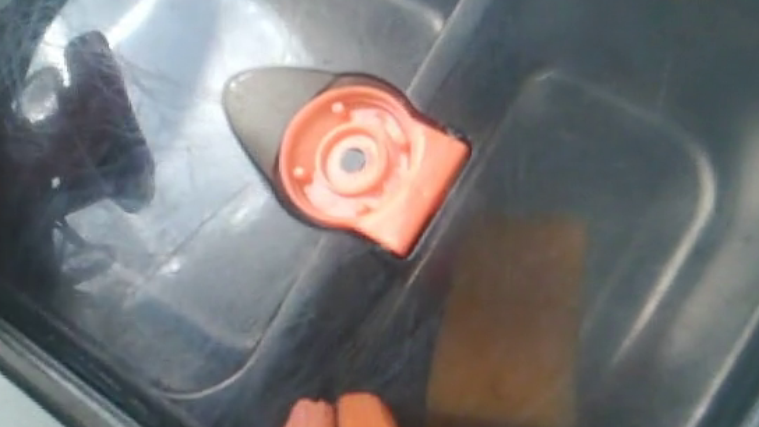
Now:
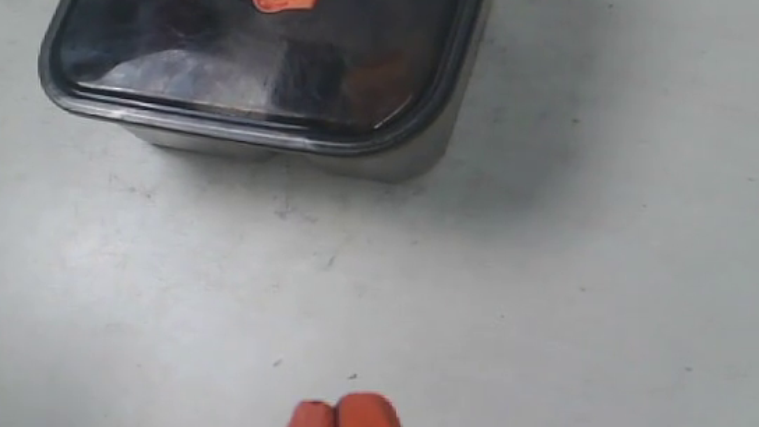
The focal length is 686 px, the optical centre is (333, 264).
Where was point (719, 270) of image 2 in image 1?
out of view
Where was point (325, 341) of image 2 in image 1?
out of view
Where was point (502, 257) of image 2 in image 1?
out of view
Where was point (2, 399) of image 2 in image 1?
out of view
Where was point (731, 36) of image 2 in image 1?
out of view
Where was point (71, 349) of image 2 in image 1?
out of view
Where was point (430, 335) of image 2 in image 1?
out of view
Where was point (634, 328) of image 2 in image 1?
out of view
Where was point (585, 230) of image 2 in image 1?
out of view
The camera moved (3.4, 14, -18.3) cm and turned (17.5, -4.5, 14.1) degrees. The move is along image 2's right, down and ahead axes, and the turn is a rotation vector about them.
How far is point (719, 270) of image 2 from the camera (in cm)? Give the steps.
Match in image 1: out of view, so can't triangulate
Depth ≈ 28.3 cm
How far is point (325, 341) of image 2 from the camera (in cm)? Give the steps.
Match in image 1: out of view, so can't triangulate
Depth ≈ 32.7 cm
